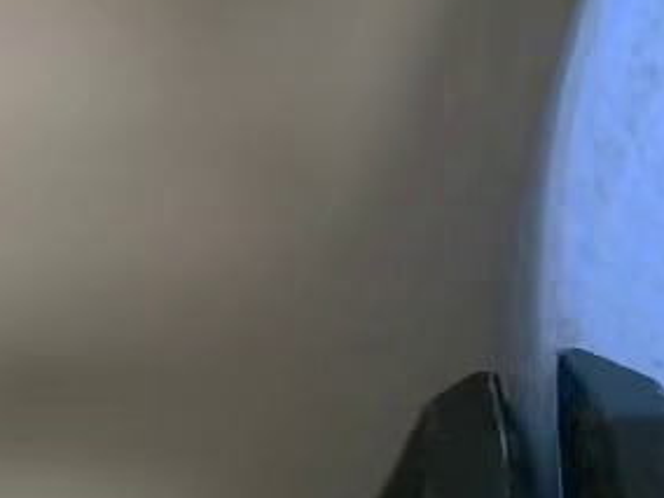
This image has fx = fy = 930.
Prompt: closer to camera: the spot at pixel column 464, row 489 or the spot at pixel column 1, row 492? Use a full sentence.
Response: Of the spot at pixel column 464, row 489 and the spot at pixel column 1, row 492, the one in front from the camera's view is the spot at pixel column 464, row 489.

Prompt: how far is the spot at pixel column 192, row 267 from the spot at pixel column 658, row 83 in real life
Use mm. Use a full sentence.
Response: Going straight from the spot at pixel column 658, row 83 to the spot at pixel column 192, row 267 covers 65 millimeters.

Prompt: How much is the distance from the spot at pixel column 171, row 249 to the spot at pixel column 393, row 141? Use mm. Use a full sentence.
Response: Taking depth into account, the spot at pixel column 171, row 249 and the spot at pixel column 393, row 141 are 33 millimeters apart.

